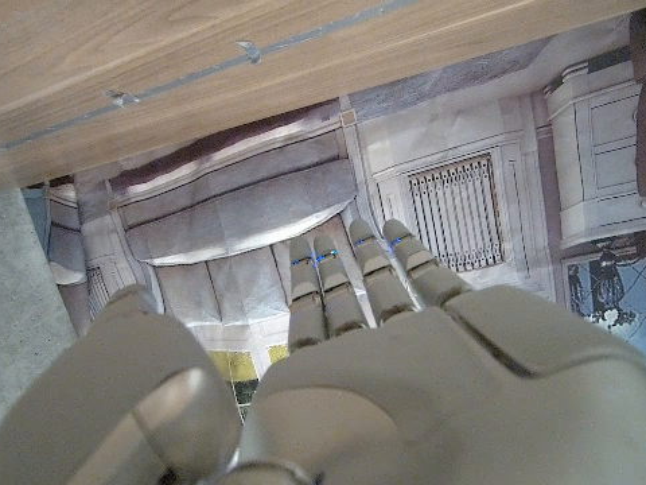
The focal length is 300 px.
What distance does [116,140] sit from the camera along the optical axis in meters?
0.49

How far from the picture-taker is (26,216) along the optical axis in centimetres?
68.8

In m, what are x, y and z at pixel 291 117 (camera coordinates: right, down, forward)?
(-0.063, -0.220, 0.580)

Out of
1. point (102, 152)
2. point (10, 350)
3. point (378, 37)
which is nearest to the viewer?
point (378, 37)

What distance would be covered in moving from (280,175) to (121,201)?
0.40 m

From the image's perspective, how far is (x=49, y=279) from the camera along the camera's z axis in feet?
2.38

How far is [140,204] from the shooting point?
677 mm

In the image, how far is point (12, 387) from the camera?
64.6cm

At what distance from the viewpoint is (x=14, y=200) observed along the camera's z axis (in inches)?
26.20

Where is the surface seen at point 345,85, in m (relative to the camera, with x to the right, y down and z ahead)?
(0.034, -0.236, 0.501)

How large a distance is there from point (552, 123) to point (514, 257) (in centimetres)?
22.3

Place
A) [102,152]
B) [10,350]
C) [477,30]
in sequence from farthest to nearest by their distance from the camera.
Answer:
1. [10,350]
2. [102,152]
3. [477,30]

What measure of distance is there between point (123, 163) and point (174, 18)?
542 mm

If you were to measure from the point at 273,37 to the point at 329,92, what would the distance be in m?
0.24

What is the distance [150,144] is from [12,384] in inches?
24.36

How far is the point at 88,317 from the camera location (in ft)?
2.56

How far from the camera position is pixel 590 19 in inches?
18.54

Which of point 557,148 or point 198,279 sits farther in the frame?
point 198,279

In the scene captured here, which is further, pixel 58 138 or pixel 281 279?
pixel 281 279

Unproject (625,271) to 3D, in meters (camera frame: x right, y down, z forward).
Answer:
(0.558, 0.050, 0.592)

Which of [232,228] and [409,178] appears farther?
[232,228]

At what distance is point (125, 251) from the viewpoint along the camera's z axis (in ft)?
2.36

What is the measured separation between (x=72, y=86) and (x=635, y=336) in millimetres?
956
